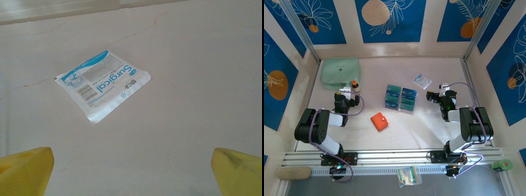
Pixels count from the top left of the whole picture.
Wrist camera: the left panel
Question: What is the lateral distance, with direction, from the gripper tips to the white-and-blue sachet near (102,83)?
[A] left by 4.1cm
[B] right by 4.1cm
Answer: [A] left by 4.1cm

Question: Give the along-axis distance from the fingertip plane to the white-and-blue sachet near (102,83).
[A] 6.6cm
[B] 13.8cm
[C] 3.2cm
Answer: [B] 13.8cm

